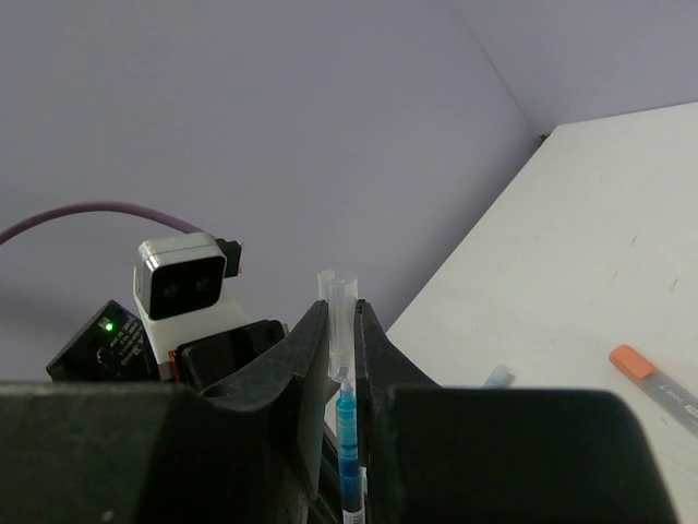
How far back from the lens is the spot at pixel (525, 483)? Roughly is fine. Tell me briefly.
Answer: It's 3 cm away.
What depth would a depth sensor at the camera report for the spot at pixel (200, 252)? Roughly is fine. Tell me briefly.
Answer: Looks like 23 cm.
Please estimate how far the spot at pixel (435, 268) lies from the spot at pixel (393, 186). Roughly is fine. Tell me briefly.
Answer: That's roughly 18 cm.
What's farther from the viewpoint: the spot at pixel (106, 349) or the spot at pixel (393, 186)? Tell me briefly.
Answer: Farther: the spot at pixel (393, 186)
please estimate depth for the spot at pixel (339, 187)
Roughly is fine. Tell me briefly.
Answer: Depth: 72 cm.
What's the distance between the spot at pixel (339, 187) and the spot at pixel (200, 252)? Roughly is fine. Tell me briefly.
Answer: I'd say 51 cm.
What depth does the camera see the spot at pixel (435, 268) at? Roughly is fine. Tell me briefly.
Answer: Estimated at 82 cm.
